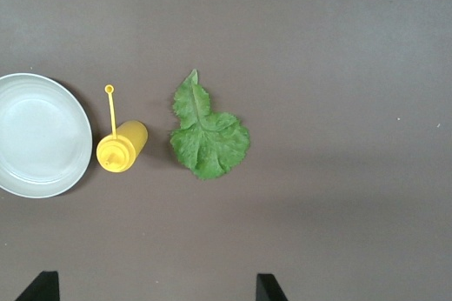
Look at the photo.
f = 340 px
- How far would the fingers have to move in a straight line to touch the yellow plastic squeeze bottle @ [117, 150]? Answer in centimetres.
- It's 25.1 cm.
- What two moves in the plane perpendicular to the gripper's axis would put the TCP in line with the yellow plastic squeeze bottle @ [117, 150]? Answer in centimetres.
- It's 6.3 cm left and 4.2 cm up in the gripper's frame.
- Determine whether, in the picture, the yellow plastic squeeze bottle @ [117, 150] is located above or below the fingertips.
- The yellow plastic squeeze bottle @ [117, 150] appears above the fingertips in the picture.
